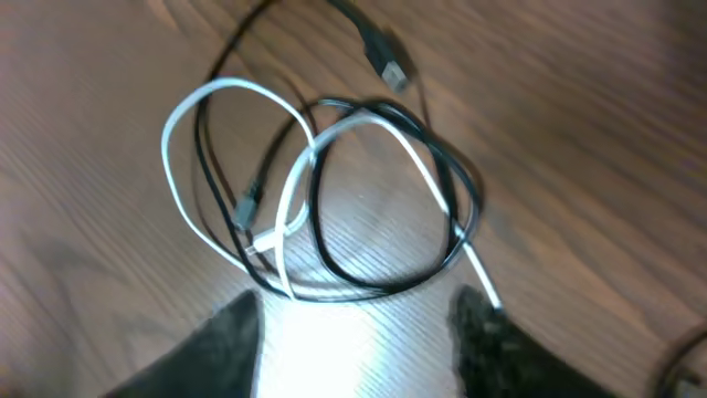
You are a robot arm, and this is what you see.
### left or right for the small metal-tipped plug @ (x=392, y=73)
Right.

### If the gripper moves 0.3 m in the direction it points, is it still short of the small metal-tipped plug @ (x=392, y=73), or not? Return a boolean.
False

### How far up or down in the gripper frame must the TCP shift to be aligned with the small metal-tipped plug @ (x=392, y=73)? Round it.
Up: 0.05 m.

